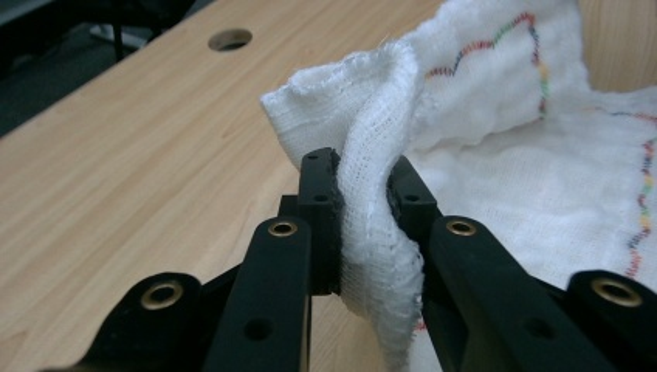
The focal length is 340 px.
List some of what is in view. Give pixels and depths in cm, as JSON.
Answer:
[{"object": "cloth", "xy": [502, 99], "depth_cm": 19.3}]

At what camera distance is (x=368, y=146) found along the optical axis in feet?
0.313

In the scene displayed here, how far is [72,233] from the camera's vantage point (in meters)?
0.229

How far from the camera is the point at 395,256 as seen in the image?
0.266ft

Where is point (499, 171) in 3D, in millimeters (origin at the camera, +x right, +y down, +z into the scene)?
(112, -10, 220)

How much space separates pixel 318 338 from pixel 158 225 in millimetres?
133

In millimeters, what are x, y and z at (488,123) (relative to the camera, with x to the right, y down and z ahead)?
(94, -37, 197)

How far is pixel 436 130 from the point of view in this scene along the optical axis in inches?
6.81

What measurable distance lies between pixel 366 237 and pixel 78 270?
0.216 meters

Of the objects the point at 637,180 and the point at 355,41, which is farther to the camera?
the point at 355,41

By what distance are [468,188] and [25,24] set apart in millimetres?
2243

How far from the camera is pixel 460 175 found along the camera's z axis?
211 mm

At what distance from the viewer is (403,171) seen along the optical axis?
98mm

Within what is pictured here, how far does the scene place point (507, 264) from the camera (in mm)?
64

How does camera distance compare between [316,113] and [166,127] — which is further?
[166,127]

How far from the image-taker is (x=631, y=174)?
216 mm

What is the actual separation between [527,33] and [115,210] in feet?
0.933

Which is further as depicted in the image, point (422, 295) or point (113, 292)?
point (113, 292)
